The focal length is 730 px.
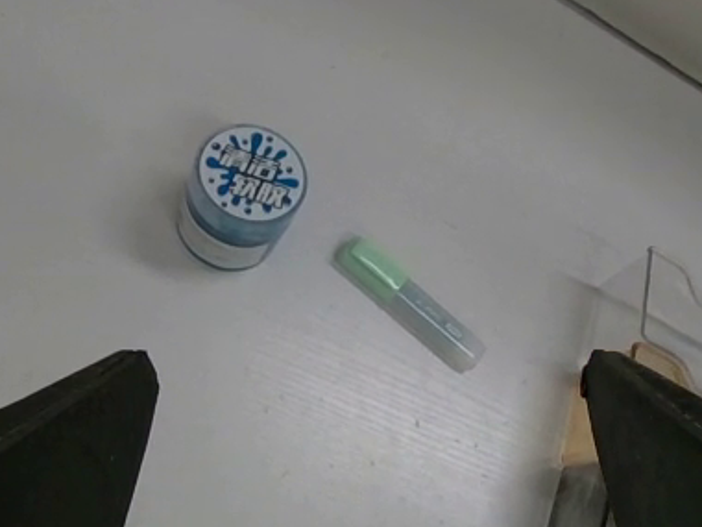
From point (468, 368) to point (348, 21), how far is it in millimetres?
280

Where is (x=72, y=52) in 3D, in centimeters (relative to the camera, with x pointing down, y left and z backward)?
(-13.4, 17.7, -47.5)

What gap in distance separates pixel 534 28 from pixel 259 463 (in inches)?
17.34

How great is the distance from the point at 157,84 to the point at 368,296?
197 mm

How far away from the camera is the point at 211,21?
20.41 inches

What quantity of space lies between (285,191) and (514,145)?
24.0 cm

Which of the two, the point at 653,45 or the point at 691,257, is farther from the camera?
the point at 653,45

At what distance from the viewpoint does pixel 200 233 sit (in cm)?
42.1

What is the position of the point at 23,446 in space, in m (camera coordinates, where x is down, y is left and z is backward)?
(0.025, 0.044, -0.100)

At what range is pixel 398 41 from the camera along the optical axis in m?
0.570

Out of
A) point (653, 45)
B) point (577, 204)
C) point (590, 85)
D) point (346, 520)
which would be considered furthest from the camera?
point (653, 45)

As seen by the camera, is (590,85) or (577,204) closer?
(577,204)

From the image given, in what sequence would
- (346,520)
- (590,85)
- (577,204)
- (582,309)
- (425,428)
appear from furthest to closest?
(590,85) → (577,204) → (582,309) → (425,428) → (346,520)

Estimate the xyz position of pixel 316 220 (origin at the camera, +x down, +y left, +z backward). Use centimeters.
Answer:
(-2.8, 2.2, -48.8)

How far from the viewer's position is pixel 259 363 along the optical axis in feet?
1.446

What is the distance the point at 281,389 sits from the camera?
43.9cm

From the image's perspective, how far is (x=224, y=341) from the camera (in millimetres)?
438

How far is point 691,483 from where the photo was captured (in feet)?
0.313

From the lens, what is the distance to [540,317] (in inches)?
20.53

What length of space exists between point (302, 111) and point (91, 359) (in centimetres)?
22.1

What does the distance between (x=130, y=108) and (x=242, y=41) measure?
99 mm

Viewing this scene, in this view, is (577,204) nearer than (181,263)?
No

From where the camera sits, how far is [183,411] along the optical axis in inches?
16.37
